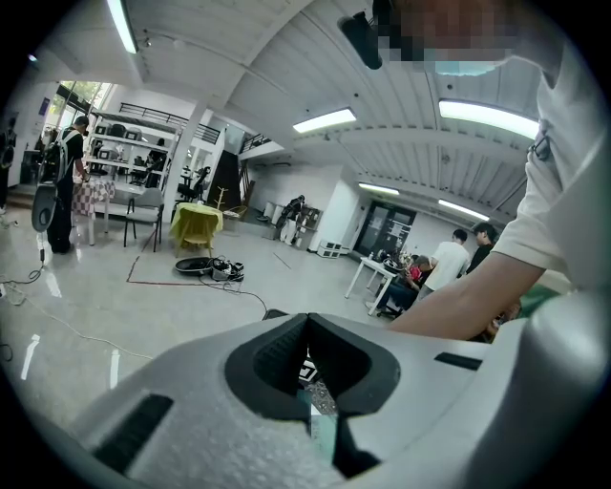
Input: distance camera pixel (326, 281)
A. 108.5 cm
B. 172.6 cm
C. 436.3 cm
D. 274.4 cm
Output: D.
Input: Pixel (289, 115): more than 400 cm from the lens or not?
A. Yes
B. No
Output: B.
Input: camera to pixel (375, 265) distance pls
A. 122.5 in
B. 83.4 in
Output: B.
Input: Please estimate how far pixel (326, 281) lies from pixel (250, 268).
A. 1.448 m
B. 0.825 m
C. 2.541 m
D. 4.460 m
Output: A.
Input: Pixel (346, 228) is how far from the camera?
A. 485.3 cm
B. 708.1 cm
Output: A.
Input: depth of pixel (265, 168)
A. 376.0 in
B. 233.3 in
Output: B.
